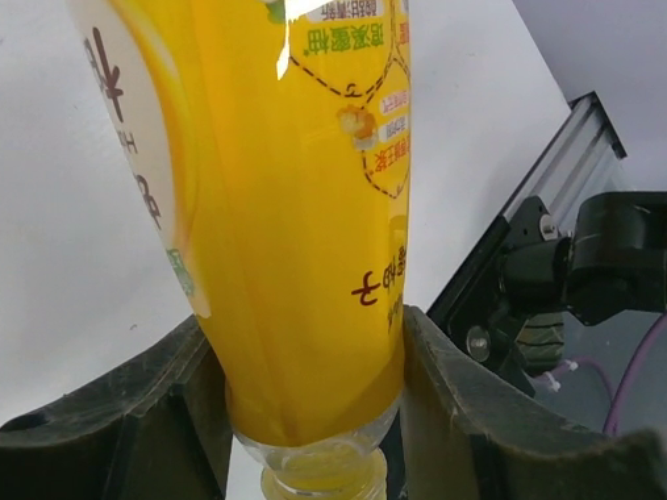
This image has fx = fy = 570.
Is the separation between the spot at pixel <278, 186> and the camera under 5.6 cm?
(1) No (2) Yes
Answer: (1) No
